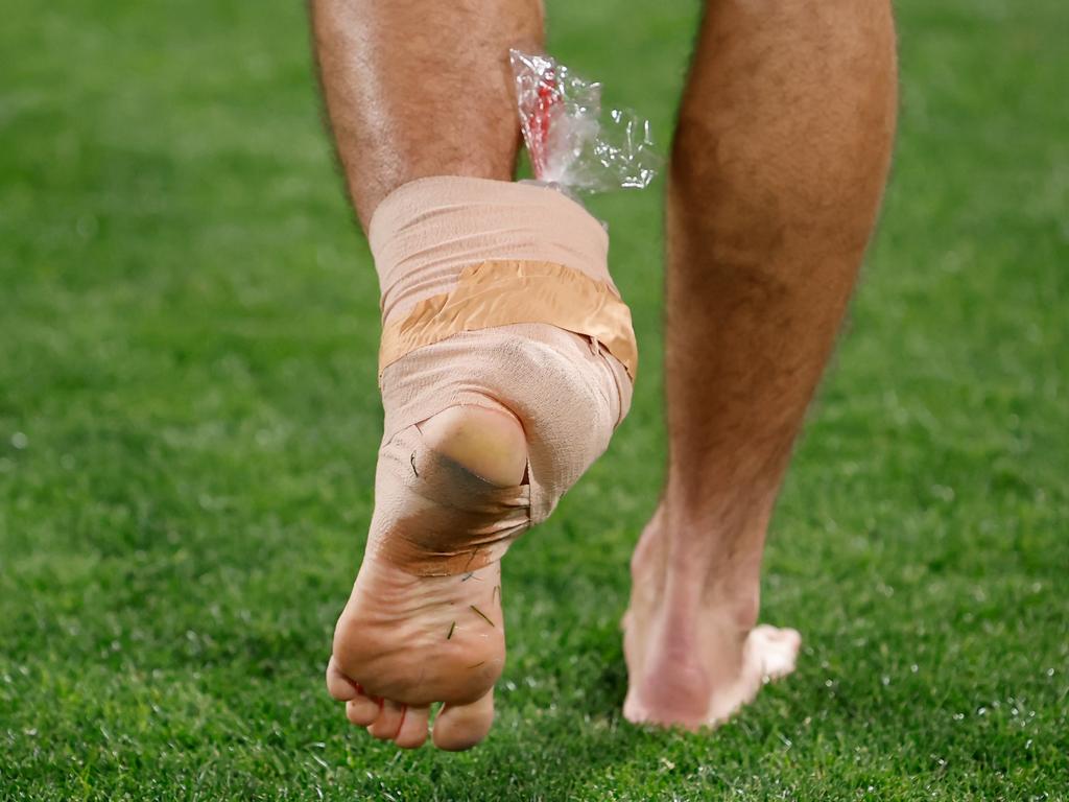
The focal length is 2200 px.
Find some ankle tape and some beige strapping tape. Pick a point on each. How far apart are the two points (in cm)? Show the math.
Ankle tape: at (497, 334), depth ~ 120.8 cm
Beige strapping tape: at (516, 305), depth ~ 121.9 cm
Difference in the image plane ~ 1.9 cm
Depth difference = 121.9 - 120.8 = 1.1 cm
Straight-line distance = sqrt(difference in the image plane**2 + depth difference**2) = sqrt(1.9**2 + 1.1**2) = 2.2 cm
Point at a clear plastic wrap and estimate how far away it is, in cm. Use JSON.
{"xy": [578, 131], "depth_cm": 134.0}
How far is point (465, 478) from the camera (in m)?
1.159
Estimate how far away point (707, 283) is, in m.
1.423
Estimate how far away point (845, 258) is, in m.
1.408
